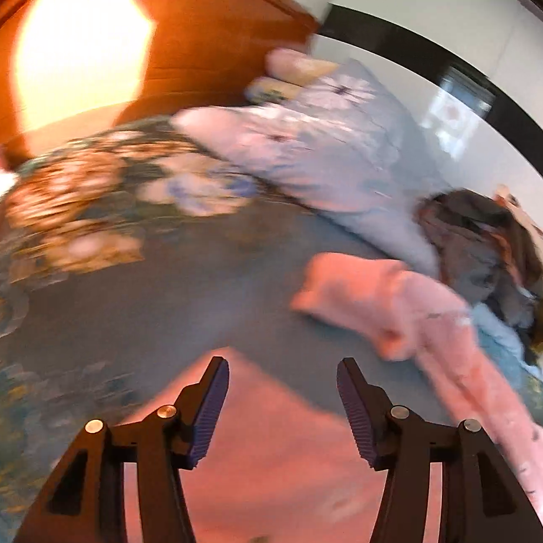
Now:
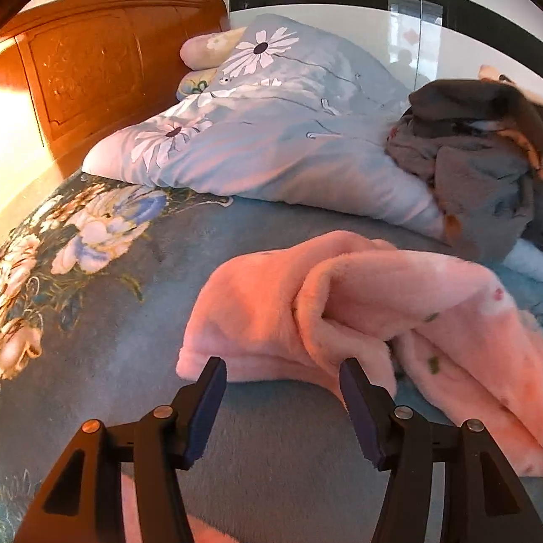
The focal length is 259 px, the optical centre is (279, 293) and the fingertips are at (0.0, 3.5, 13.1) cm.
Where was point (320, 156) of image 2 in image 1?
[384, 211]
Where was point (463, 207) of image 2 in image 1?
[456, 272]
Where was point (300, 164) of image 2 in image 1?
[369, 211]
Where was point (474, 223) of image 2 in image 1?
[459, 284]
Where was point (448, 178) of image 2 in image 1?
[452, 253]
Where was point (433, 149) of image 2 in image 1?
[448, 232]
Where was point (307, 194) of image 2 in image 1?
[367, 231]
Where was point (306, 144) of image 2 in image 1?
[374, 198]
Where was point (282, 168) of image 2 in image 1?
[357, 208]
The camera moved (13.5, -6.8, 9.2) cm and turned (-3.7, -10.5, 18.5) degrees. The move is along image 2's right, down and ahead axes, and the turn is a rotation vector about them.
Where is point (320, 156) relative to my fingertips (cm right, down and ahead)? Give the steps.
In image 1: (384, 211)
Lens distortion: too large to triangulate
Estimated depth ≈ 24.2 cm
Right of the camera ≈ 4.3 cm
Down from the camera ≈ -14.5 cm
Offset = (right, down, depth) - fingertips = (4.3, -14.5, 24.2) - (0.0, 3.5, 13.1) = (4.3, -18.0, 11.1) cm
If I closed now, would that point be between the fingertips? no
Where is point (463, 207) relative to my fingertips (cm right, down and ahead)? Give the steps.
In image 1: (456, 272)
Lens distortion: too large to triangulate
Estimated depth ≈ 18.5 cm
Right of the camera ≈ 17.0 cm
Down from the camera ≈ -8.0 cm
Offset = (right, down, depth) - fingertips = (17.0, -8.0, 18.5) - (0.0, 3.5, 13.1) = (17.0, -11.5, 5.4) cm
If I closed now, would that point be between the fingertips? no
